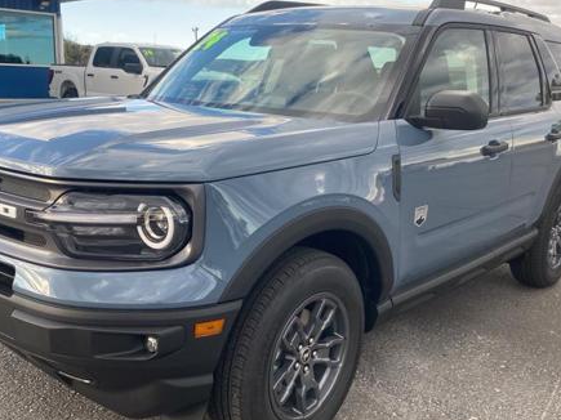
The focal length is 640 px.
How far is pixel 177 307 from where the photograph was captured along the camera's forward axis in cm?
199

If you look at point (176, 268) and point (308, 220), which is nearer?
point (176, 268)

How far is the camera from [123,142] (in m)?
2.17

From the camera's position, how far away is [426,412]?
3.01 meters

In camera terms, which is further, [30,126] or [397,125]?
[397,125]

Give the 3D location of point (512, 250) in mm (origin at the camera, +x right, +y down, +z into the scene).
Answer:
(1476, 261, 4153)

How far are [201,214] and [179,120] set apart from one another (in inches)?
31.2

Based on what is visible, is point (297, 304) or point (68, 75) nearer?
point (297, 304)

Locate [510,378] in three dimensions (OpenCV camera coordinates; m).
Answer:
(1.21, 0.89, 3.43)

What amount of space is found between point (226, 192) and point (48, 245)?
62 cm

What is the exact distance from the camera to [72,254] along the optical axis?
6.69 ft

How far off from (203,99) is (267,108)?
45 cm

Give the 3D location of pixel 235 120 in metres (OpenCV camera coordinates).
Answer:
(-0.19, -0.38, 2.71)

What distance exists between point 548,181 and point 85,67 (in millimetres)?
13135

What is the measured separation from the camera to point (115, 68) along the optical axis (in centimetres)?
1478

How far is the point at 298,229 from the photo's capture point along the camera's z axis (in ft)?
7.65

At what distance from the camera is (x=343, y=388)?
9.19ft

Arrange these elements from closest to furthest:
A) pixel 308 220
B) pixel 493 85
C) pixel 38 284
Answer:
pixel 38 284, pixel 308 220, pixel 493 85

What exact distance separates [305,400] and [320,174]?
0.94 metres

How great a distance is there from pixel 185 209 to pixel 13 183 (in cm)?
64

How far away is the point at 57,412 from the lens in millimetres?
2766

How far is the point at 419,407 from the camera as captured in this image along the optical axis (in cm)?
305

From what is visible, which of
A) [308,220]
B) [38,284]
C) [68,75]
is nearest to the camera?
[38,284]
